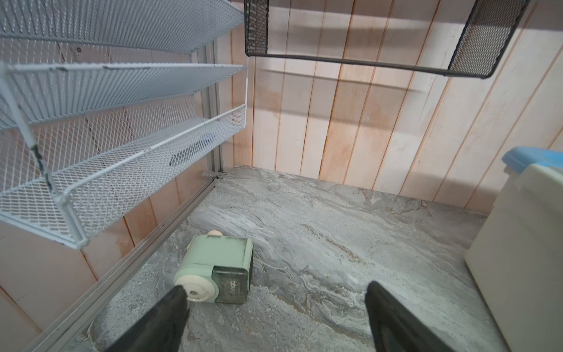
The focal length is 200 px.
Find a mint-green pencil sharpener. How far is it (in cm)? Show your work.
Location: (214, 274)
Edge pixels: (180, 263), (251, 270)
Size in the image = sqrt((251 - 180)^2 + (270 - 263)^2) = 71 px
Actual size: about 8.4 cm
Distance from the camera = focal length * actual size / size in the image = 200 * 8.4 / 71 = 23.7 cm
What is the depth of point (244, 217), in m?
0.38
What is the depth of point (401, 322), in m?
0.07
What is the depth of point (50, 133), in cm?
20.6
